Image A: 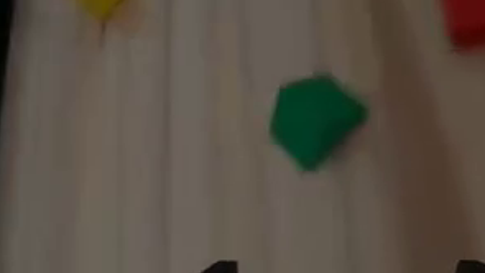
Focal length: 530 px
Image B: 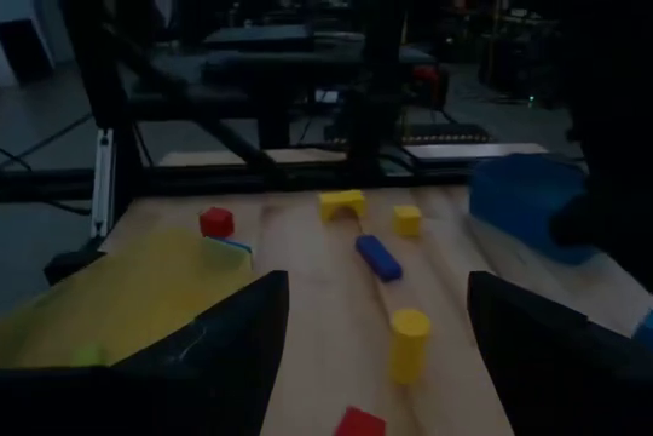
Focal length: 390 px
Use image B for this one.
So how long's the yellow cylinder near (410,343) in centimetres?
Best guess, 6.4 cm.
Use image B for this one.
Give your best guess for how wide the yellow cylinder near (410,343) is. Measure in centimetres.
About 2.7 cm.
